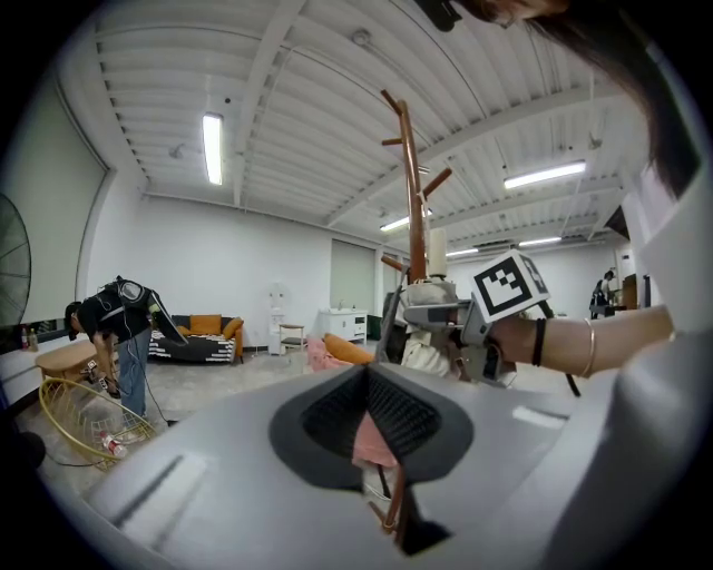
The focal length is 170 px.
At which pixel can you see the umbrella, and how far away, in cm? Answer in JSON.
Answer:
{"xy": [429, 349], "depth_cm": 23.1}

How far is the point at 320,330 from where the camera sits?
3460mm

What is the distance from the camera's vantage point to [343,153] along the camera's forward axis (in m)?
1.80

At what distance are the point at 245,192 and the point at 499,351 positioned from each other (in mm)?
3568

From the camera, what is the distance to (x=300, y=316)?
3239 mm

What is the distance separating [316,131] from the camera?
4.807ft

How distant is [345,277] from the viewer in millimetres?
4060

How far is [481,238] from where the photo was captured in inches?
151.41

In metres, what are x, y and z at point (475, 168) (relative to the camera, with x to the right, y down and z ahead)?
(1.616, -1.584, 1.808)

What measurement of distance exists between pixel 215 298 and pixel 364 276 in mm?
3382

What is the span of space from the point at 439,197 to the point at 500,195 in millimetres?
1137

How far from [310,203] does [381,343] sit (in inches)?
129.22

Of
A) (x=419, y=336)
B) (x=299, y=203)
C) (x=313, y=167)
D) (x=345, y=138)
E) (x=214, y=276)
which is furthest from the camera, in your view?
(x=299, y=203)

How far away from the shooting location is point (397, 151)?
1.75 metres

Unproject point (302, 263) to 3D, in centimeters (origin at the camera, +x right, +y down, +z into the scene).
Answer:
(-118.6, -37.9, 336.9)

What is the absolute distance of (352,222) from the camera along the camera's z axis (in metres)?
3.80

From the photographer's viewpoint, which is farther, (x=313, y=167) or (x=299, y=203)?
(x=299, y=203)

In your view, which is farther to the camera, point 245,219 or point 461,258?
point 461,258
